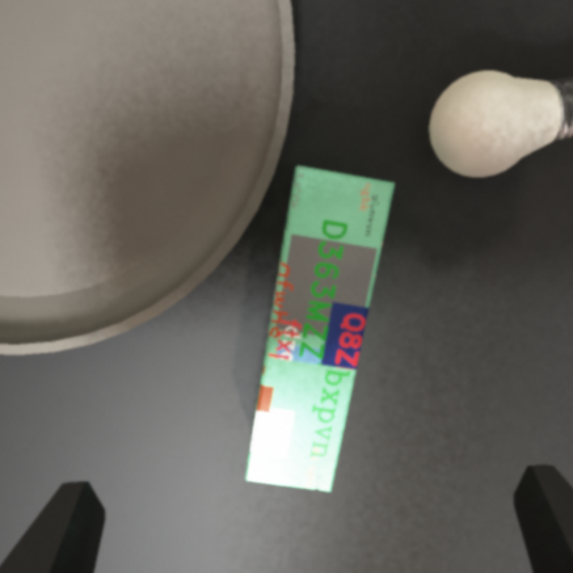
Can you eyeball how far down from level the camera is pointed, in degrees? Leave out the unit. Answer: 78
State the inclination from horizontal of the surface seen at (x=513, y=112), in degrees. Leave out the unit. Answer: 16
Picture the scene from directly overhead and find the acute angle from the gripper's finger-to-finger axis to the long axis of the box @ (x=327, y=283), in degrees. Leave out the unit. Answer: 78
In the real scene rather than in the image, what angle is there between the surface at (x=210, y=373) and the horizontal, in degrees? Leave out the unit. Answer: 0
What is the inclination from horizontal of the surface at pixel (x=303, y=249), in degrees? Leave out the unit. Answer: 0
